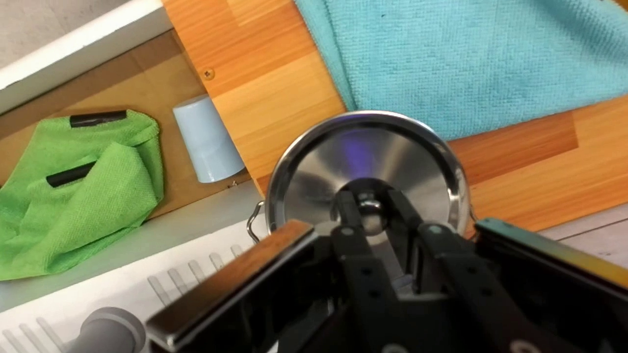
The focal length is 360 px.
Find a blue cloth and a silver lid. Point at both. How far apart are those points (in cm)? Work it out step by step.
Blue cloth: at (471, 63), depth ≈ 21.0 cm
Silver lid: at (360, 151), depth ≈ 17.3 cm
Gap across the image ≈ 8.8 cm
Depth gap = 21.0 - 17.3 = 3.7 cm
Straight-line distance = √(gap across the image² + depth gap²) = √(8.8² + 3.7²) = 9.5 cm
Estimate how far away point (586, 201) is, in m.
0.243
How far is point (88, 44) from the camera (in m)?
0.234
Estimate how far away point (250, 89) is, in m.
0.225
